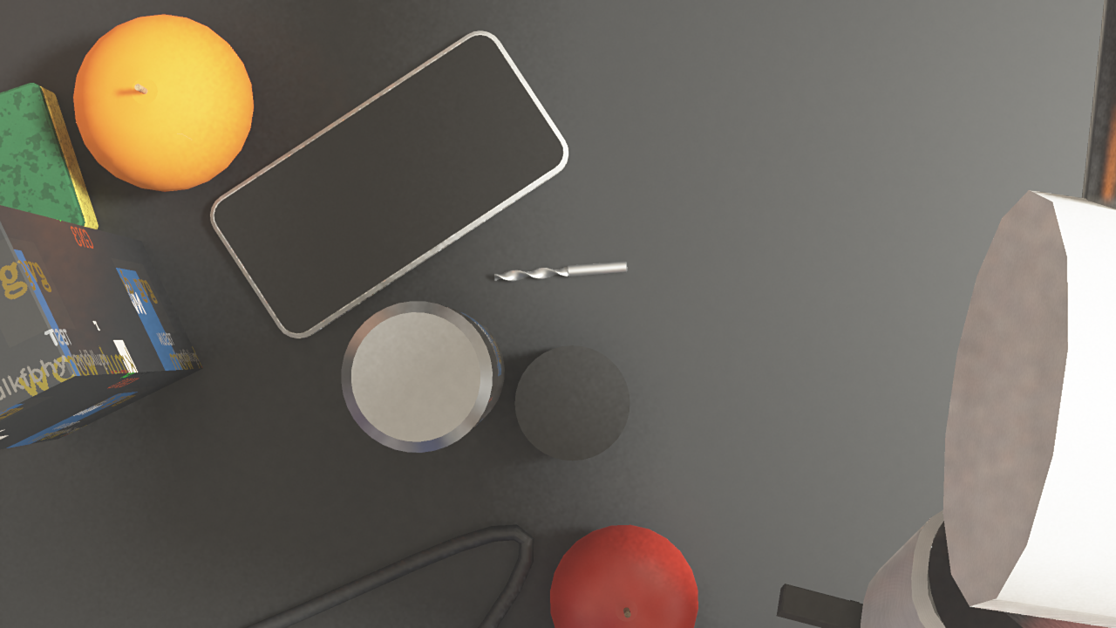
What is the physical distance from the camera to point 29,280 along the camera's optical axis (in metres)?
0.527

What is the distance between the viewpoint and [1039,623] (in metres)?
0.438

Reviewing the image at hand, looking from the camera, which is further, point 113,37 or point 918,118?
point 918,118

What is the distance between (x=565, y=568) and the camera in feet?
2.213

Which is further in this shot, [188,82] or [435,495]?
[435,495]

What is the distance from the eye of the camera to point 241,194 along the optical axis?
0.709m

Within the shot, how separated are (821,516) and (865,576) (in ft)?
0.103

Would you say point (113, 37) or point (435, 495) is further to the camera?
point (435, 495)

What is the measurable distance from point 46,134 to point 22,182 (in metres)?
0.022

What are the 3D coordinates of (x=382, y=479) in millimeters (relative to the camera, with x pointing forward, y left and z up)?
(715, 75, -71)

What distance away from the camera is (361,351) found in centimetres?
58.2

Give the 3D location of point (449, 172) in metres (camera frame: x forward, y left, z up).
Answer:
(0.709, 0.046, 0.060)

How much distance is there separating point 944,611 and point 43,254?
0.311m

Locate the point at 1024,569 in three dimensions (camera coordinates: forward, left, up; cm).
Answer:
(36.7, -10.2, -5.6)

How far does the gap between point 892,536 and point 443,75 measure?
0.898ft

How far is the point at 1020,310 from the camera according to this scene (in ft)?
1.290

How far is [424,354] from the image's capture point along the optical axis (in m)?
0.582

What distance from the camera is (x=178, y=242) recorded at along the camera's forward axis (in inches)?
28.23

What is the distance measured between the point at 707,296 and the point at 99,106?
26.1 cm

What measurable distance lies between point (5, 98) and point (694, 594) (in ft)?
1.142

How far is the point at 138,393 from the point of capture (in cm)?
68.7
